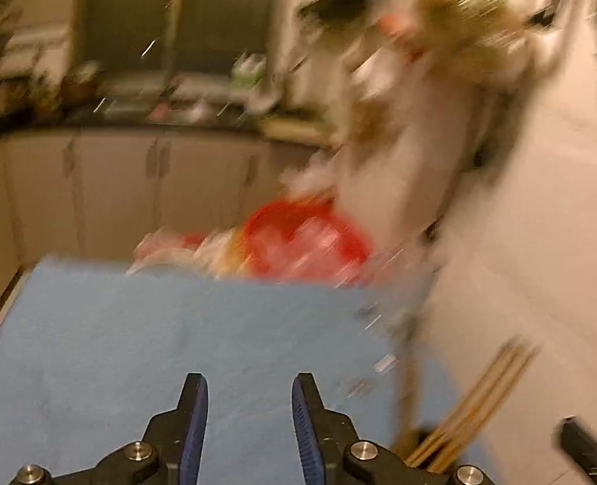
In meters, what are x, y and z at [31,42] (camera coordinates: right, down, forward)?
(-1.372, -1.186, 1.325)

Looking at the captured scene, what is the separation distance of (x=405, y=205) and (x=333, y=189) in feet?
1.680

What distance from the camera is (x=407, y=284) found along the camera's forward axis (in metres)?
0.539

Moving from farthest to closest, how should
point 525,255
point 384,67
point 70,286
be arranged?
point 384,67, point 525,255, point 70,286

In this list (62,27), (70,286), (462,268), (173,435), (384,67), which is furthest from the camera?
(62,27)

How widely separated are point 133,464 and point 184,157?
1.456 metres

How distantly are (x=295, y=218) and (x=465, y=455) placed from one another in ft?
2.520

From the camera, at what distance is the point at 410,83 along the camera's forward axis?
0.657 meters

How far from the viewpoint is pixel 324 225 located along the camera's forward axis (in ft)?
3.388

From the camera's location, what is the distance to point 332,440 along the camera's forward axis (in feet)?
0.263

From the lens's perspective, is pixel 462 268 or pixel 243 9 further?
pixel 243 9

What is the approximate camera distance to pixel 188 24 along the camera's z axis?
165.0cm

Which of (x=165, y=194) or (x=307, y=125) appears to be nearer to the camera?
(x=165, y=194)

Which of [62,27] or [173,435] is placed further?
[62,27]

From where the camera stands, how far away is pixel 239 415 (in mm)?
380

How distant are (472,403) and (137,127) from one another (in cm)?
142.0

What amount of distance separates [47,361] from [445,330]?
73.8 cm

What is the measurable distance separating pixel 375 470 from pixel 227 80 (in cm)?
208.5

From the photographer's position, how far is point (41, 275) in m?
0.488

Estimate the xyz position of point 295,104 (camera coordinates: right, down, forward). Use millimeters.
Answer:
(0, -764, 1871)

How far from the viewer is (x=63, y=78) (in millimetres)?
1388

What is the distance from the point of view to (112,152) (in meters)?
1.304

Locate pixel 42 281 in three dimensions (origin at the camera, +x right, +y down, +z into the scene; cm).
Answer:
(-42.0, 5.2, 47.7)
